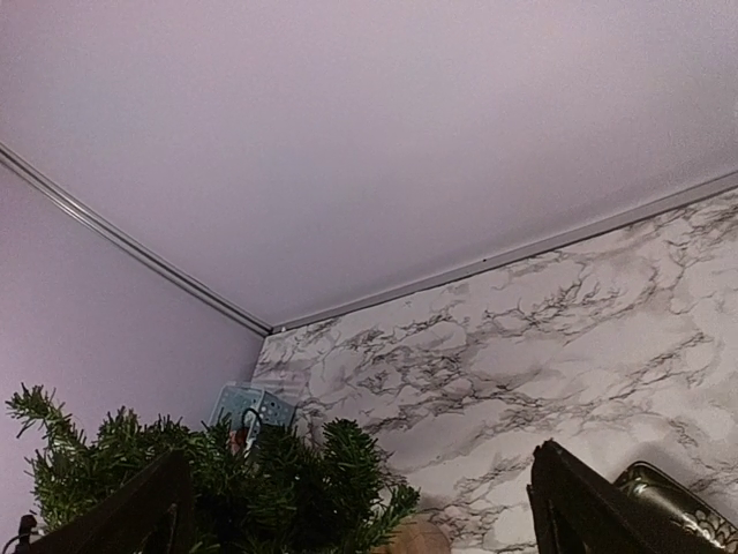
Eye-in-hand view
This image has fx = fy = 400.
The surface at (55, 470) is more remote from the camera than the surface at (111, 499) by 0.132 meters.
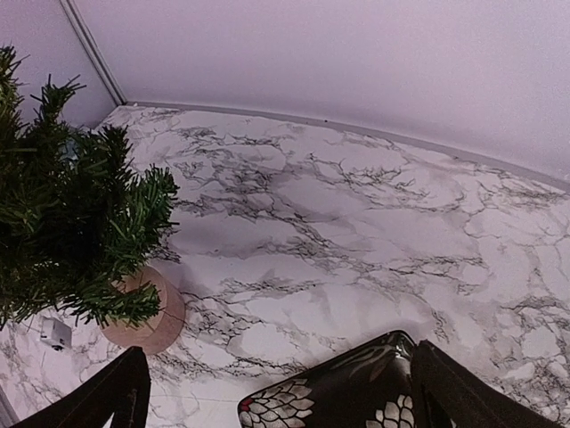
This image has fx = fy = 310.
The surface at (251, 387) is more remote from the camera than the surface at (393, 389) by 0.040 meters.
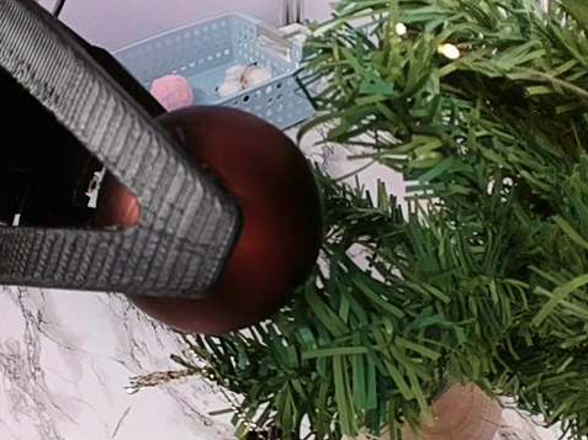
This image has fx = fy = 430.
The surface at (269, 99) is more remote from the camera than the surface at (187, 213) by 0.405 meters.
